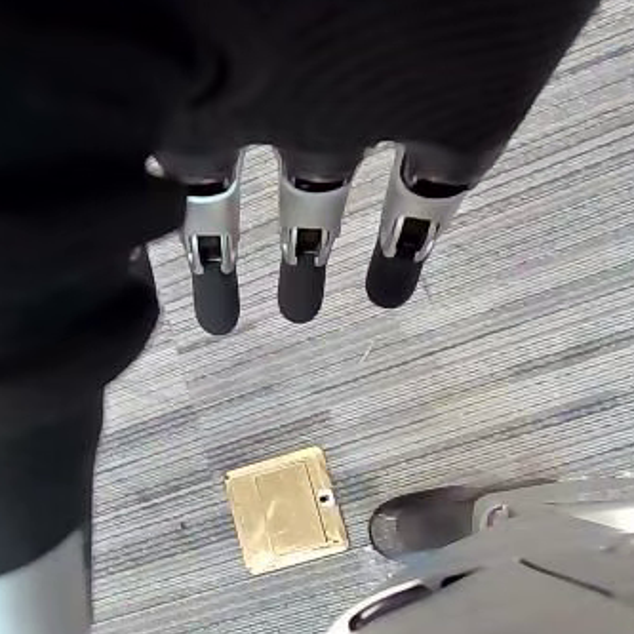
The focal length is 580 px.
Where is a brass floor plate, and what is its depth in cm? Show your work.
Pixel: (284, 501)
Endpoints: (270, 458), (300, 563)
Span in the image = sqrt((300 - 270)**2 + (563 - 458)**2) = 109 px
Real span ~ 11.3 cm
Depth = focal length * real span / span in the image = 580 * 11.3 / 109 = 60.1 cm
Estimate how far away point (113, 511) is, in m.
0.666
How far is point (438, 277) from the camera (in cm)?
60.1
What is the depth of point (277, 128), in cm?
6.9
